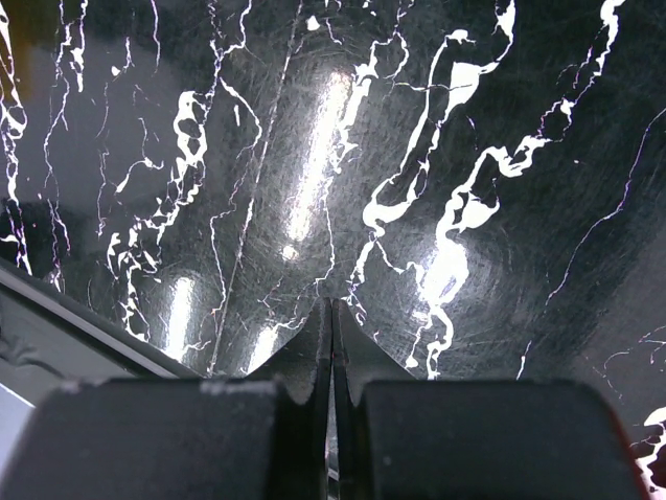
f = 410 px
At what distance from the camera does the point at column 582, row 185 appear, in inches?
approx. 7.2 inches
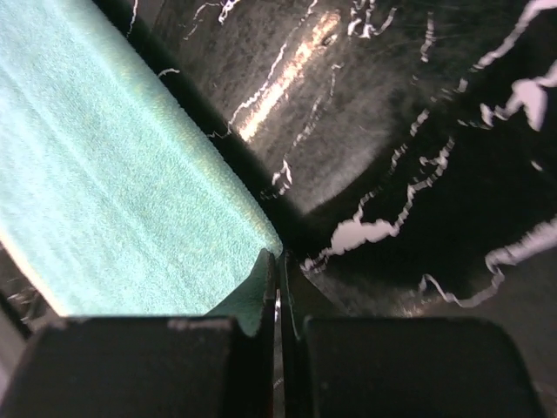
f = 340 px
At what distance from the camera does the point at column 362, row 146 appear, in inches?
approx. 4.8 inches
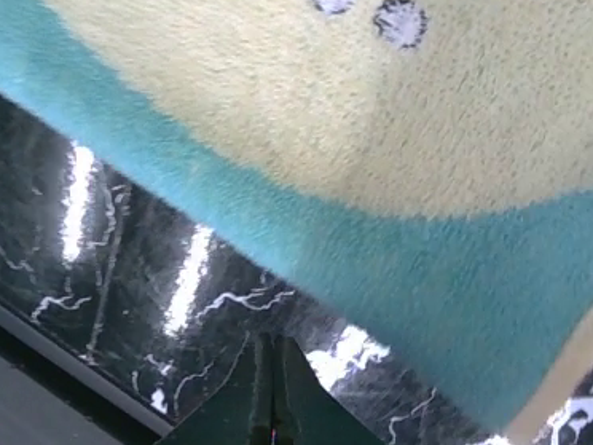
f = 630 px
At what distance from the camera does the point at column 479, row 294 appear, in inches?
approx. 4.6 inches
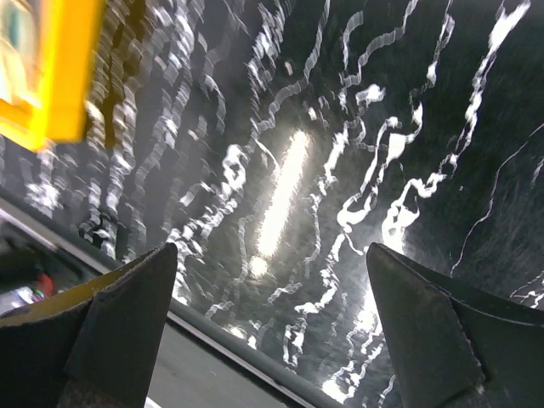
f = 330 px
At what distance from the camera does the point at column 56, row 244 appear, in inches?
approx. 19.3 inches
